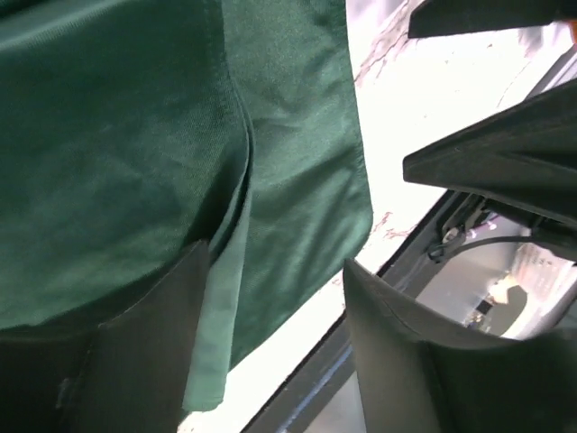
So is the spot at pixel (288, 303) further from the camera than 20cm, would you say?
Yes.
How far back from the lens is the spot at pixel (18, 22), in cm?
9.7cm.
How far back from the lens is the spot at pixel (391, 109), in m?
0.232m.
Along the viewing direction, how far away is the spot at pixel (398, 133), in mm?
251mm.
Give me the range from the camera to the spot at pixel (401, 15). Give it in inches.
7.7in.
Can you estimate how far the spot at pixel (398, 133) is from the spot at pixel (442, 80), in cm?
5.2cm.
